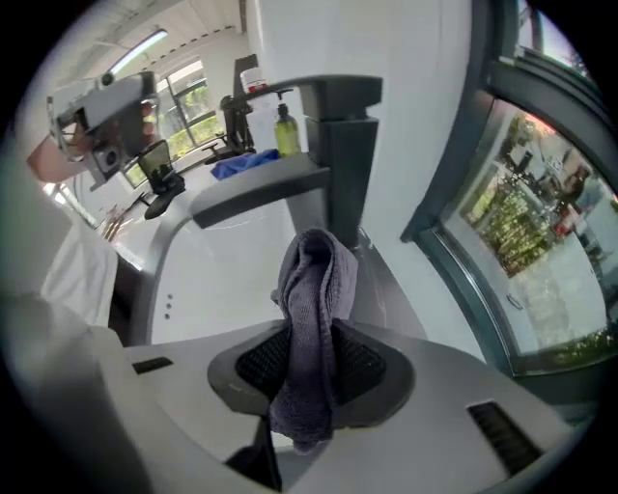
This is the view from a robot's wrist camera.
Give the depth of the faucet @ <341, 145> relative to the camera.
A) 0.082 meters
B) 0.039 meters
A) 0.082 meters
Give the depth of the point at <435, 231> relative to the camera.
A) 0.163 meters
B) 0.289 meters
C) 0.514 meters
C) 0.514 meters
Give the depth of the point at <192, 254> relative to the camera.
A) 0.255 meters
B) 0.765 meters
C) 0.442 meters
A) 0.255 meters
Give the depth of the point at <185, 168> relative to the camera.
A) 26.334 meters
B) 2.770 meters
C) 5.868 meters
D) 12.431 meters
B) 2.770 meters
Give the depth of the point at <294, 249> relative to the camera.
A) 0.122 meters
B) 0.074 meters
A) 0.122 meters
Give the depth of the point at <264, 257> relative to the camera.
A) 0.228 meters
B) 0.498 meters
A) 0.228 meters
